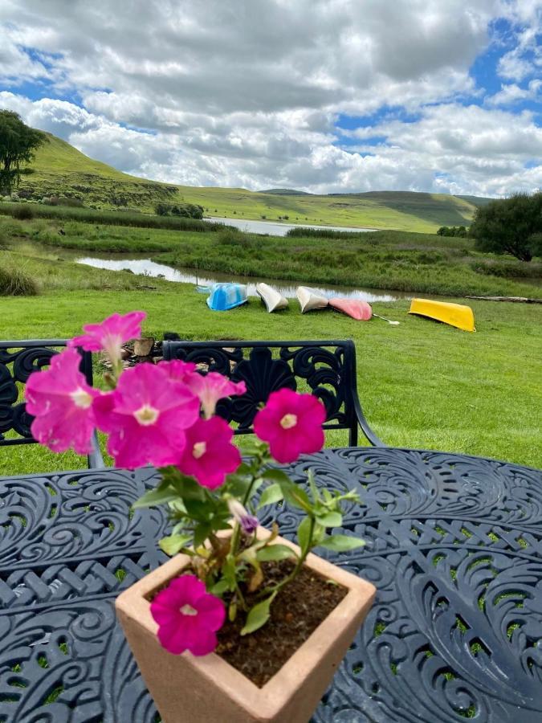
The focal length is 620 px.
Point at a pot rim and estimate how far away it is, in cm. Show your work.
Location: (293, 664)
Edges: (117, 609), (356, 628)
Apparent span = √((356 − 117)² + (628 − 609)²) = 240 px
Physical span ≈ 18.0 cm
Depth = focal length × physical span ÷ apparent span = 620 × 18.0 ÷ 240 = 46.5 cm
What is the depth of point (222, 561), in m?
0.470
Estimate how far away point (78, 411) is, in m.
0.454
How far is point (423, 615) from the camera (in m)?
0.520
